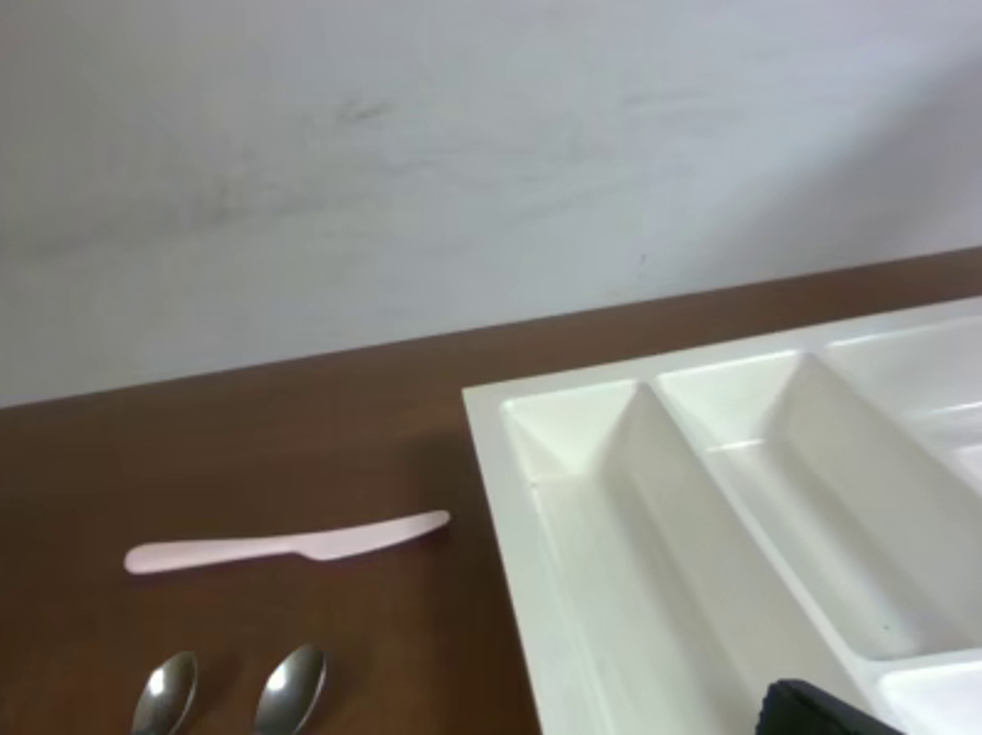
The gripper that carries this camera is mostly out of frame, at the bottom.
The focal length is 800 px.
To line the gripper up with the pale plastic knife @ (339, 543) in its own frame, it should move 2.2 centimeters to the left and 15.4 centimeters down.
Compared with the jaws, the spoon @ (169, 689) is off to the left.
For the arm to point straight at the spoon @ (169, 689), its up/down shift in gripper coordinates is 16.5 centimeters down.
